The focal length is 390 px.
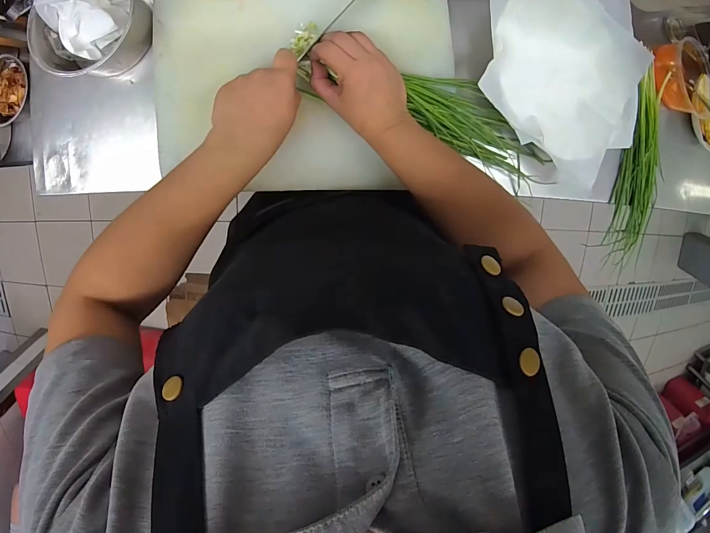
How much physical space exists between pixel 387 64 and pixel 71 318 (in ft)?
1.328

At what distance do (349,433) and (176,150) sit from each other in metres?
0.416

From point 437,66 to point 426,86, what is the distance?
0.133ft

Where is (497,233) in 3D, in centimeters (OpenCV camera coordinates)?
(13.2, -2.7, 33.8)

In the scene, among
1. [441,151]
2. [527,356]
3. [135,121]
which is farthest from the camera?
[135,121]

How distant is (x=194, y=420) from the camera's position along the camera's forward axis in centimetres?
17.8

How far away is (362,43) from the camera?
0.375 meters

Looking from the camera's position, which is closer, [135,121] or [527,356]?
[527,356]

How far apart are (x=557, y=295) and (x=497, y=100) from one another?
0.872ft

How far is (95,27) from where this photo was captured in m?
0.335

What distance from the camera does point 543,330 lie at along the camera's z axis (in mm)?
231

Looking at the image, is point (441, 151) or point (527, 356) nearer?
point (527, 356)

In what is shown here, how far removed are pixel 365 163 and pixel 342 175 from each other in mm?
34

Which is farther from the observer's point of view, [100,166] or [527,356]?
[100,166]

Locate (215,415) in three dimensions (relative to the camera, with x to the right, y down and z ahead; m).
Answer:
(-0.066, 0.076, 0.176)

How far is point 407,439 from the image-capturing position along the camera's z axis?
0.174 metres

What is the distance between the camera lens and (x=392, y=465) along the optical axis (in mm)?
153

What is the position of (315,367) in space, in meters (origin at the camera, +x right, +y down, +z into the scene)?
(-0.019, 0.053, 0.198)

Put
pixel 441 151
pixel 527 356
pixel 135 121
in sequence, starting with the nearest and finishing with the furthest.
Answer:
pixel 527 356 < pixel 441 151 < pixel 135 121

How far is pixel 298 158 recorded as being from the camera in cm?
47.4

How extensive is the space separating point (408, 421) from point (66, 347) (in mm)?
238

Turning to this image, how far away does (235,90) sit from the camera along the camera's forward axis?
1.170 ft

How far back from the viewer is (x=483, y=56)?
1.675 feet
